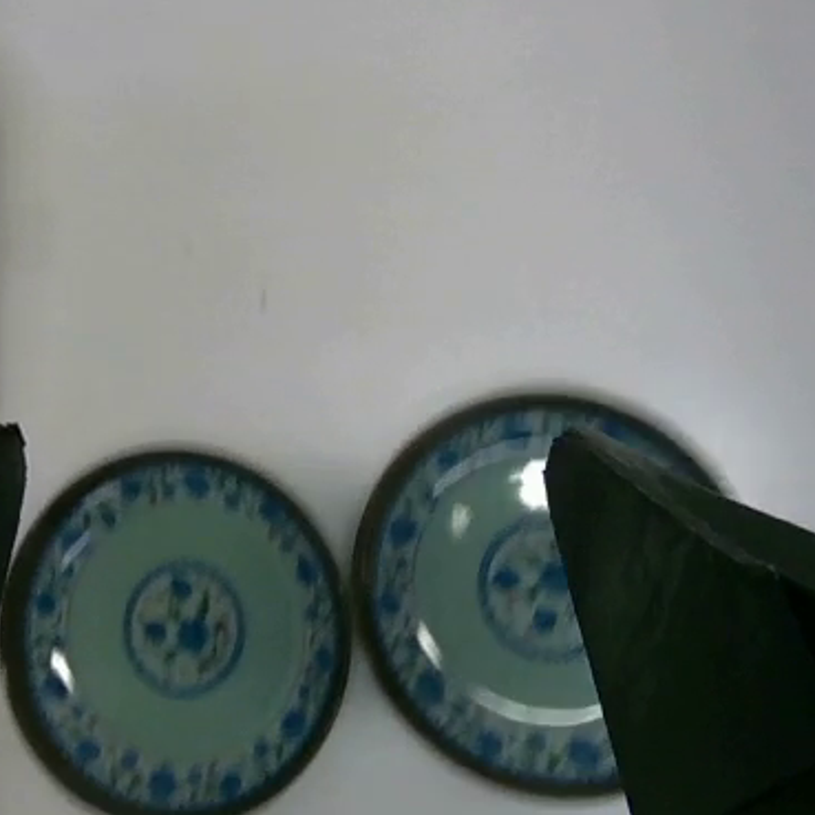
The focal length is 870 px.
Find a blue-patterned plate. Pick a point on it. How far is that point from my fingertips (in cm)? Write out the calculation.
Where the fingertips would meet: at (284, 444), depth ≈ 14.9 cm
Blue-patterned plate: at (473, 643), depth ≈ 34.1 cm
Ahead = object depth - fingertip depth = 34.1 - 14.9 = 19.2 cm
Right of the fingertips ≈ 7.1 cm
Down from the fingertips ≈ 10.7 cm
Distance = √(ahead² + right² + down²) = √(19.2² + 7.1² + 10.7²) = 23.1 cm
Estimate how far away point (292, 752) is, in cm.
34.0
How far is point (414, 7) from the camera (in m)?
0.404
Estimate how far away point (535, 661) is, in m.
0.335
